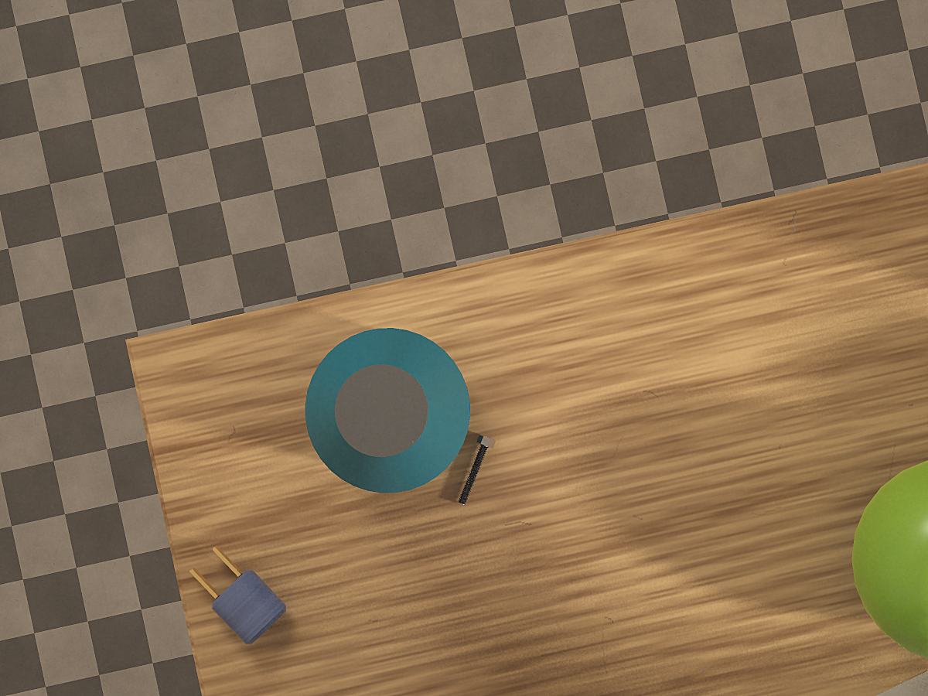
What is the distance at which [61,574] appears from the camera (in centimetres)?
161.6

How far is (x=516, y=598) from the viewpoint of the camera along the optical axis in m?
0.740

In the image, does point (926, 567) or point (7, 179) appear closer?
point (926, 567)

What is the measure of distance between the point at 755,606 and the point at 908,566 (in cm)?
8.4

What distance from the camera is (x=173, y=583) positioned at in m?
1.616

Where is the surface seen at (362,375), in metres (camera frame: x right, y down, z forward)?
(-0.033, 0.009, 0.585)

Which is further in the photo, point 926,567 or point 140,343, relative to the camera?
point 140,343

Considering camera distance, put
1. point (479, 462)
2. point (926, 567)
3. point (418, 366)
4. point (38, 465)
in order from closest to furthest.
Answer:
point (418, 366)
point (926, 567)
point (479, 462)
point (38, 465)

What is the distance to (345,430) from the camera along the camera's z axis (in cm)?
58.4

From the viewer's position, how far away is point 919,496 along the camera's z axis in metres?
0.682

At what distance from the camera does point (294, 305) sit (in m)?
0.745

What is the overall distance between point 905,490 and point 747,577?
0.083 metres

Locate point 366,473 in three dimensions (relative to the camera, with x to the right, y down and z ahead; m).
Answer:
(-0.033, 0.043, 0.620)

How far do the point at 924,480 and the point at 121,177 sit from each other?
1077 mm

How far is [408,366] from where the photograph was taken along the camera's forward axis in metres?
0.609

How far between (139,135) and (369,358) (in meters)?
1.067

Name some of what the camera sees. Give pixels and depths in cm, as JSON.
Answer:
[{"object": "plug", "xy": [244, 602], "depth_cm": 72.3}]

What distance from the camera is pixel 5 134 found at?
1629 mm
